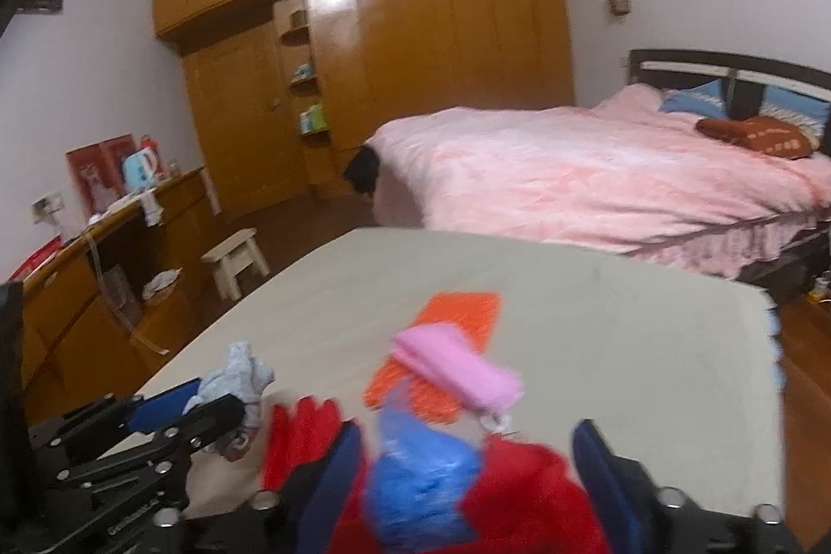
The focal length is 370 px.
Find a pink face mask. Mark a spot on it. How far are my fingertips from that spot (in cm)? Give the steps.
Where the fingertips would meet: at (469, 430), depth ~ 12.9 cm
Pink face mask: at (454, 371), depth ~ 21.9 cm
Ahead = object depth - fingertip depth = 21.9 - 12.9 = 9.0 cm
Right of the fingertips ~ -0.8 cm
Down from the fingertips ~ -1.1 cm
Straight-line distance = sqrt(ahead**2 + right**2 + down**2) = sqrt(9.0**2 + (-0.8)**2 + (-1.1)**2) = 9.1 cm
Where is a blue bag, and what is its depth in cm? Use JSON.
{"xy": [419, 489], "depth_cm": 15.9}
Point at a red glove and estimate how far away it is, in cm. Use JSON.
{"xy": [299, 441], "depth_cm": 21.0}
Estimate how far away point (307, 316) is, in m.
0.359
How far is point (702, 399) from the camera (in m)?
0.211
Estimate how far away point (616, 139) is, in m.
0.951
